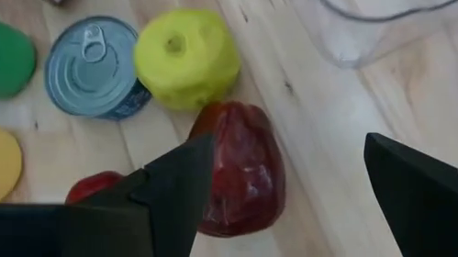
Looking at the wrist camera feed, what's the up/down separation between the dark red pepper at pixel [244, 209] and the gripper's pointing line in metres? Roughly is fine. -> The dark red pepper at pixel [244, 209] is 0.07 metres down.
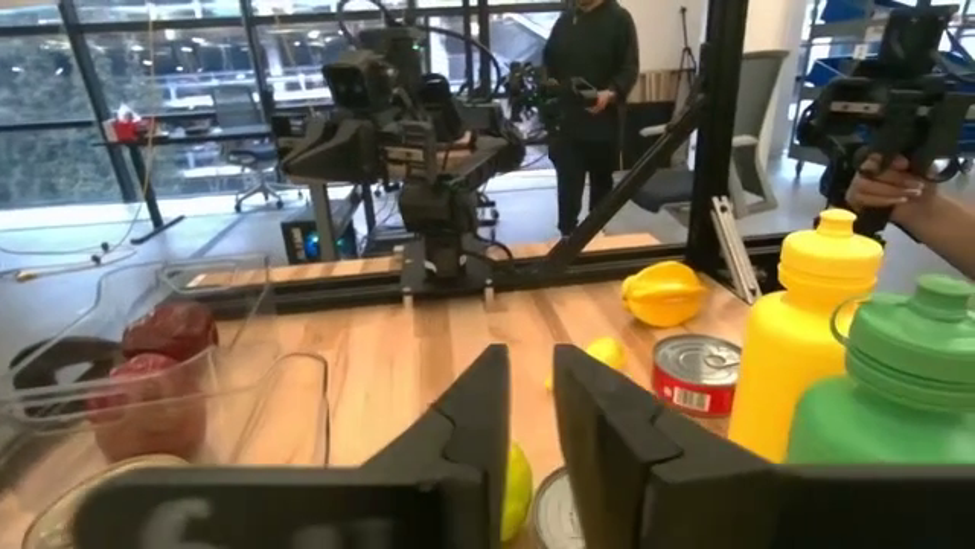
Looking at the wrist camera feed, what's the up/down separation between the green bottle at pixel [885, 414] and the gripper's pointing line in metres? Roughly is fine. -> The green bottle at pixel [885, 414] is 0.06 metres down.
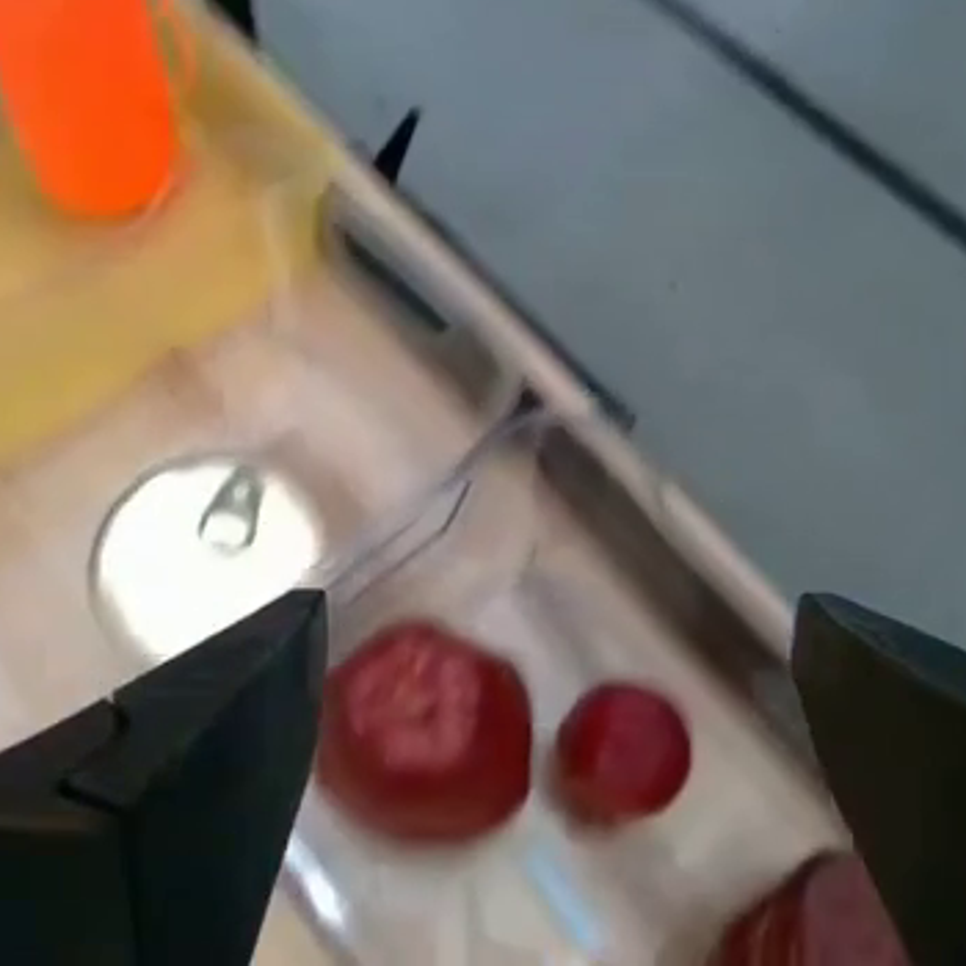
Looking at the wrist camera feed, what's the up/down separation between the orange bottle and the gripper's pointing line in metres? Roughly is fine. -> The orange bottle is 0.10 metres up.
